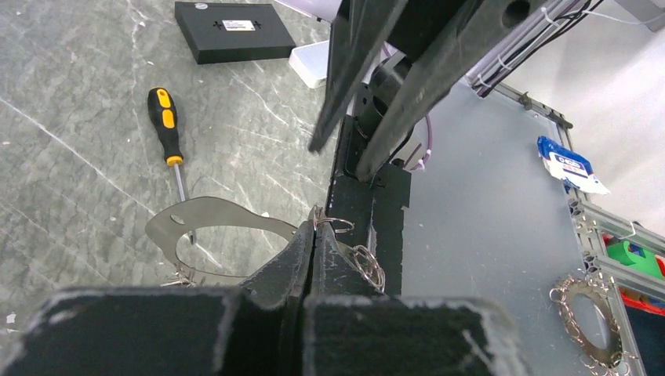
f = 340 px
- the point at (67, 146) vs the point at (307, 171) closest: point at (67, 146)
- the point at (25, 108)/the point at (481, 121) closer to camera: point at (25, 108)
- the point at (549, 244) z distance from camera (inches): 23.8
